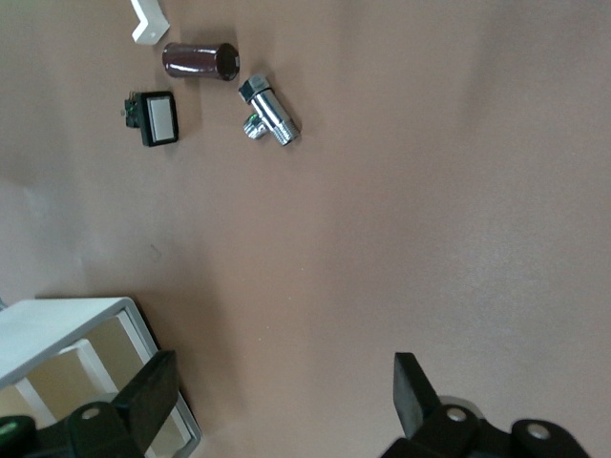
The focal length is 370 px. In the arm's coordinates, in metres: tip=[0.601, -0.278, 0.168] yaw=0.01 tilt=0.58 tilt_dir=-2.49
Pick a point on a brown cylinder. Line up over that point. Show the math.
Brown cylinder: pixel (185, 61)
Going straight down, the gripper lands at: (392, 230)
Error right in the image ≈ -0.177 m
Error up in the image ≈ 0.131 m
Image right, in the arm's axes = (cos(yaw), sin(yaw)) = (cos(0.01), sin(0.01)) = (1.000, 0.010)
Image up, in the arm's axes = (-sin(yaw), cos(yaw)) = (-0.010, 1.000)
Move = error right × image right + error up × image up = -0.177 × (1.000, 0.010) + 0.131 × (-0.010, 1.000) = (-0.178, 0.129) m
Goal = tip + move = (0.601, -0.278) + (-0.178, 0.129) = (0.423, -0.149) m
Length of the move = √((-0.178)² + 0.129²) = 0.220 m
Lined up before moving (within 0.02 m)? 0.220 ≥ 0.02, so no
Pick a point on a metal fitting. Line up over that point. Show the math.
Metal fitting: pixel (270, 118)
Going straight down, the gripper lands at: (392, 230)
Error right in the image ≈ -0.100 m
Error up in the image ≈ 0.087 m
Image right, in the arm's axes = (cos(yaw), sin(yaw)) = (cos(0.01), sin(0.01)) = (1.000, 0.010)
Image up, in the arm's axes = (-sin(yaw), cos(yaw)) = (-0.010, 1.000)
Move = error right × image right + error up × image up = -0.100 × (1.000, 0.010) + 0.087 × (-0.010, 1.000) = (-0.101, 0.086) m
Goal = tip + move = (0.601, -0.278) + (-0.101, 0.086) = (0.500, -0.192) m
Length of the move = √((-0.101)² + 0.086²) = 0.133 m
Lined up before moving (within 0.02 m)? 0.133 ≥ 0.02, so no
